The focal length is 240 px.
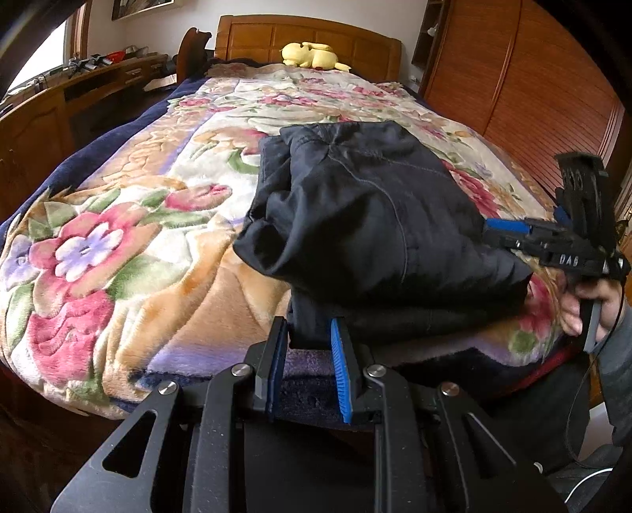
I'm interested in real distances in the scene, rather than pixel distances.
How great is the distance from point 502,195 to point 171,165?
2.416ft

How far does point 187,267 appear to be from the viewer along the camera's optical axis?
0.524ft

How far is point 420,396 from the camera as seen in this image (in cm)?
6.6

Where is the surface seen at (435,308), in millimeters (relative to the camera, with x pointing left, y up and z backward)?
(-86, -30, -149)

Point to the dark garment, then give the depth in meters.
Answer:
[367, 212], 0.137 meters

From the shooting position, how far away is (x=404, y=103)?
0.963 m

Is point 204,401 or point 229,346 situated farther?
point 229,346

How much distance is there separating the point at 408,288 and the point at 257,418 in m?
0.107

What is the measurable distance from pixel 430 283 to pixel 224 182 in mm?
264

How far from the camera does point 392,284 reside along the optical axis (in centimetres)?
13.0

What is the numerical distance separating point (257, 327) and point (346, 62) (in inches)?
78.84

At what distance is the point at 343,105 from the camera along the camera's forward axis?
0.710 m

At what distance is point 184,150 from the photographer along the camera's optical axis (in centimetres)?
34.2

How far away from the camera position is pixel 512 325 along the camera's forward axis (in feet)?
0.592

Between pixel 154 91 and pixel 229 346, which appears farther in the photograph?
pixel 154 91

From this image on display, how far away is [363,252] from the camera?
0.426 ft

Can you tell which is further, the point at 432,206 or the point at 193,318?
the point at 432,206

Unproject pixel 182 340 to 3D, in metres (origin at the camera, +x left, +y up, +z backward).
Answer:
(0.072, -0.043, -0.119)
